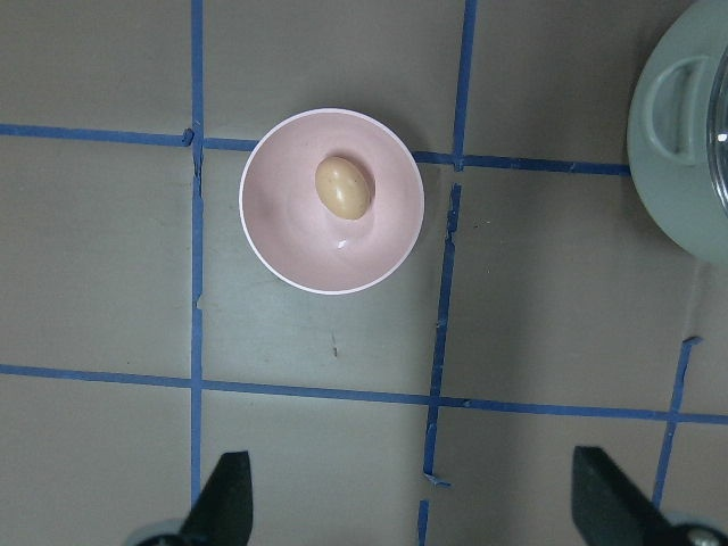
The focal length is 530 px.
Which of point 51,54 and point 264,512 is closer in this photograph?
point 51,54

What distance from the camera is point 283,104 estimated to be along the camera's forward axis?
1.555 ft

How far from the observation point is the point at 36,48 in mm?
469

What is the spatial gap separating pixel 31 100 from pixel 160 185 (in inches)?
5.43

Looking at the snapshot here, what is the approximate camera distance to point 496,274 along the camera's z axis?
0.502m

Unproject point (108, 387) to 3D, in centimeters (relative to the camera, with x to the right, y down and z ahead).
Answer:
(-26.5, 11.7, 53.5)

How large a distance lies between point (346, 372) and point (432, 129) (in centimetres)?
24.8

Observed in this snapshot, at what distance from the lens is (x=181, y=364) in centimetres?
52.8

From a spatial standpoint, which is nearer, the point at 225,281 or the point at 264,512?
the point at 225,281

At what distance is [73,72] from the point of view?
1.550 ft

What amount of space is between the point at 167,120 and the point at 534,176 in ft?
1.110

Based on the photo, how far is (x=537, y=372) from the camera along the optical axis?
0.520m

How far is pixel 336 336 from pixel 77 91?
32.7cm

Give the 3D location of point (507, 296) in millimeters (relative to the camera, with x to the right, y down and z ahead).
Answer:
(133, 23, 505)

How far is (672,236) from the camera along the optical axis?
44.1 cm

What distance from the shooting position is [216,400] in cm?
53.5

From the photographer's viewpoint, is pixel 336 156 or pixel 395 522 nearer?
pixel 336 156

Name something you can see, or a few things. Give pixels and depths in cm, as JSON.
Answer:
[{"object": "egg", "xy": [344, 187], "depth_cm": 44.5}, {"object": "bowl", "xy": [296, 228], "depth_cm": 48.4}]
